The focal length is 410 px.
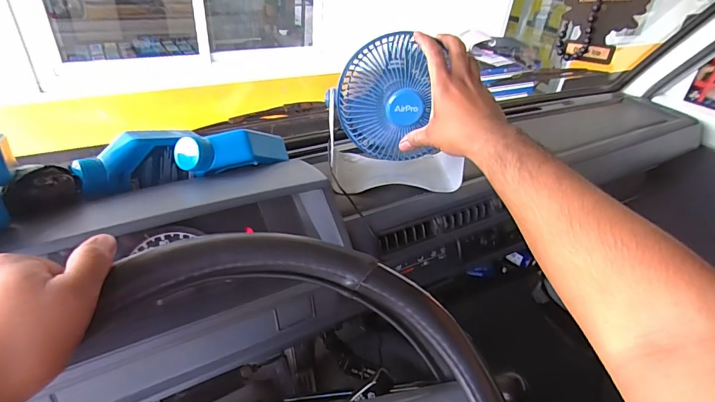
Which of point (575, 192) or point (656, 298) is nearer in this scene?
point (656, 298)

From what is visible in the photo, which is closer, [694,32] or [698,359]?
[698,359]

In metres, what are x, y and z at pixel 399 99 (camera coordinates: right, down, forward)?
(0.053, -0.130, 0.517)

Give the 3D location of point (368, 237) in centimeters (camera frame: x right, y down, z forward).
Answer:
(1.4, 4.5, 50.3)

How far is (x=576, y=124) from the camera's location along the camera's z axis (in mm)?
1161

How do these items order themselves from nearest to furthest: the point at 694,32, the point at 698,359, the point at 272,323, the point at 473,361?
the point at 698,359, the point at 473,361, the point at 272,323, the point at 694,32

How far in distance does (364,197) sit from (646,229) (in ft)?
1.154

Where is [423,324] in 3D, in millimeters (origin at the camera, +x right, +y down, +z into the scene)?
(53, 99, 328)

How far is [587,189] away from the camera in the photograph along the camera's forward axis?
330 millimetres

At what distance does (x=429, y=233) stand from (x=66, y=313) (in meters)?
0.425

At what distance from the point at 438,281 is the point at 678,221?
2.477ft

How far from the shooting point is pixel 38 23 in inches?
82.42

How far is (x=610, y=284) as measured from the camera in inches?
10.82

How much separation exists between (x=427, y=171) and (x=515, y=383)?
1.031ft

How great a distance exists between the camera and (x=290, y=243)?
12.44 inches

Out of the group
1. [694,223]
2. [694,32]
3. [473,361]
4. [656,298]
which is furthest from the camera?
[694,223]

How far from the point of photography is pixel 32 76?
2.106 metres

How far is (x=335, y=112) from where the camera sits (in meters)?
0.557

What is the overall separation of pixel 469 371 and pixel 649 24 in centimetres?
112.3

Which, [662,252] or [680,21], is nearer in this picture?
[662,252]

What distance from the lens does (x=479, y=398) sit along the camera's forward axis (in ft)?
1.032

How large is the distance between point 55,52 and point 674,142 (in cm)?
273.0

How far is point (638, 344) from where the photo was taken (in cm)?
25.2
